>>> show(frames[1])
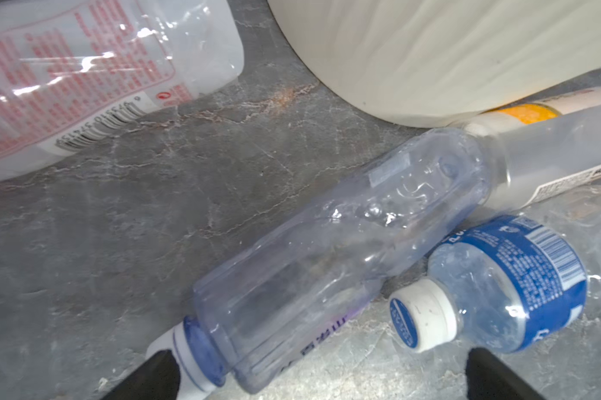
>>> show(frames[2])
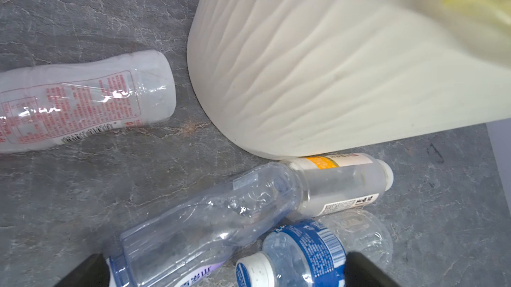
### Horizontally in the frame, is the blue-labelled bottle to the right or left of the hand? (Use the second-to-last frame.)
Right.

